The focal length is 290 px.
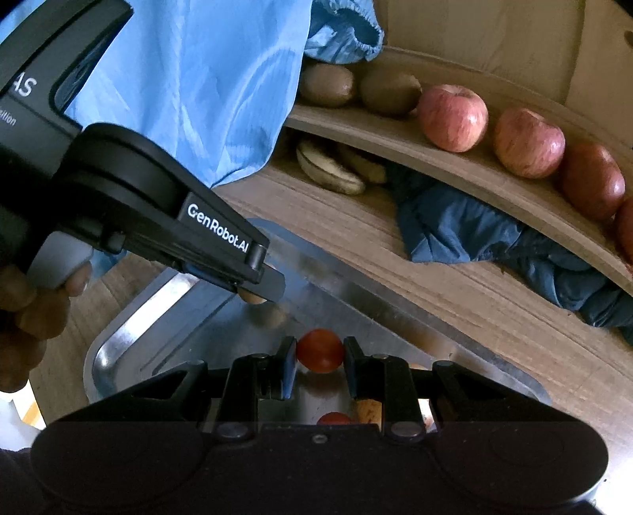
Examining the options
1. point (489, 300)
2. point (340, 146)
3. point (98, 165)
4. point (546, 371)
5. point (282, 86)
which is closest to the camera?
point (98, 165)

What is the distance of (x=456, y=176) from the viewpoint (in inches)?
8.00

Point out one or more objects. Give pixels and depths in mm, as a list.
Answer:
- small red tomato (320, 350): 131 mm

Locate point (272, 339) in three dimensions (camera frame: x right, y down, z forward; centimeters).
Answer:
(-2.8, 4.2, 18.7)

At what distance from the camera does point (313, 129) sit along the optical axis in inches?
10.11

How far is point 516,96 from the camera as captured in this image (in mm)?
198

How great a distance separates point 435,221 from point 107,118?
0.29 meters

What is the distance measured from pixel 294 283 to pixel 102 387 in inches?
6.30

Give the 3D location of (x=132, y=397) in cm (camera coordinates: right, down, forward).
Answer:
(-4.7, 3.1, 6.1)

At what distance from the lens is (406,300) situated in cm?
19.2

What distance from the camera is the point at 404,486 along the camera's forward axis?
0.04 meters

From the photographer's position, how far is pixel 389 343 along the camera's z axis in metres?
0.18

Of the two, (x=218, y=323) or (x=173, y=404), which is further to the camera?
(x=218, y=323)

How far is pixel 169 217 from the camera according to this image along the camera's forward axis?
0.07 metres

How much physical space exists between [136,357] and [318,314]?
0.13m

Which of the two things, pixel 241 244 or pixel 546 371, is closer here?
pixel 241 244

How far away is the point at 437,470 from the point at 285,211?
24.9cm

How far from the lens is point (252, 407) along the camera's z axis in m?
0.07
